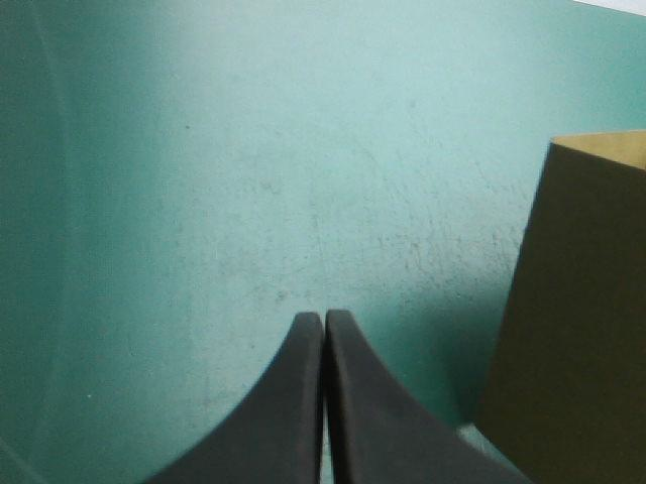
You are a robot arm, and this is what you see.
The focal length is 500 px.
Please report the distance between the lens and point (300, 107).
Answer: 0.422 meters
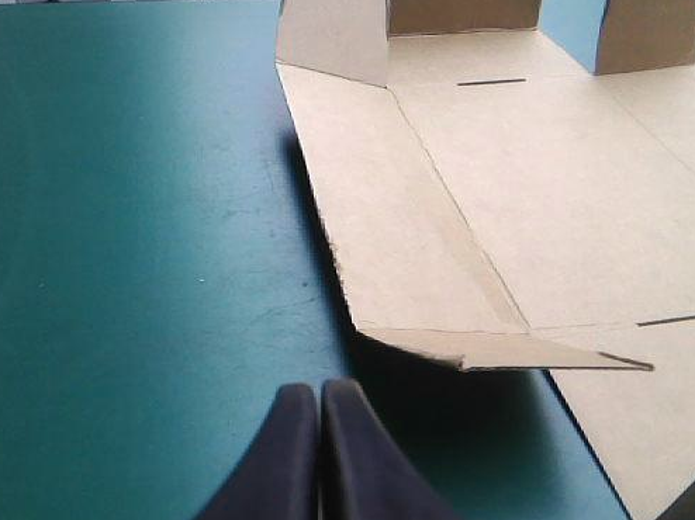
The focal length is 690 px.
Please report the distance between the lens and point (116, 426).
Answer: 0.305 meters
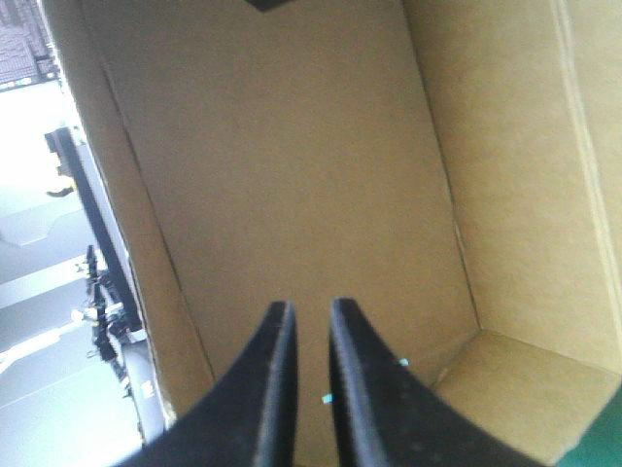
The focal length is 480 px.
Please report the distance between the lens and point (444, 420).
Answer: 0.068 meters
